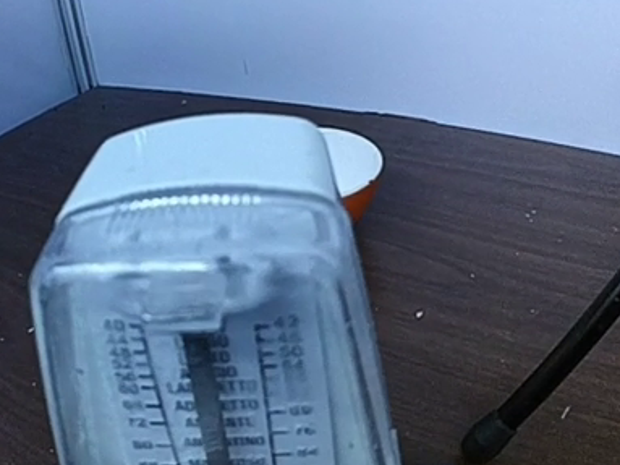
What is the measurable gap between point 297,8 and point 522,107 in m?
0.269

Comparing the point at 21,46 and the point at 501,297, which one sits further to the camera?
the point at 21,46

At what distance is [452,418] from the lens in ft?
0.867

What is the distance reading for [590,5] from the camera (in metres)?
0.441

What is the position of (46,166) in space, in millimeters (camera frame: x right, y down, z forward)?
(-286, -71, 546)

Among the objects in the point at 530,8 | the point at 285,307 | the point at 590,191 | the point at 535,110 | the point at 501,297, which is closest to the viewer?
the point at 285,307

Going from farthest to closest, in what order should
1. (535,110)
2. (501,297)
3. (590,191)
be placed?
(535,110), (590,191), (501,297)

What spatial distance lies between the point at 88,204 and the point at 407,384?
0.248 meters

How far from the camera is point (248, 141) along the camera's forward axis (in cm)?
7.5

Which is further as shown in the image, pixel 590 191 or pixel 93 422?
pixel 590 191

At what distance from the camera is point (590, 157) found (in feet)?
1.594

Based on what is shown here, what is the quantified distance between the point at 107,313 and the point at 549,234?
385 millimetres

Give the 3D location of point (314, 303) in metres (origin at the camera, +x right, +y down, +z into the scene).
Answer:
(0.001, 0.008, 0.064)

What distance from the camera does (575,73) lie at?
48.1 cm

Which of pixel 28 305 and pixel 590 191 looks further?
pixel 590 191

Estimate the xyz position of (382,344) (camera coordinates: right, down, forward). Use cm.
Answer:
(4.2, 6.4, 31.2)

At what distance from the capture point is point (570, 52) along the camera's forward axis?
0.473m

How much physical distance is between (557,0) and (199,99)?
1.437ft

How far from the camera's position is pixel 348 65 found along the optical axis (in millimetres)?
594

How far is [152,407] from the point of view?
0.065 meters

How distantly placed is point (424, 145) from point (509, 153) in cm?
8.3

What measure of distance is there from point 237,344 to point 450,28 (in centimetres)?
52.6

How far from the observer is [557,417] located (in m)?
0.257
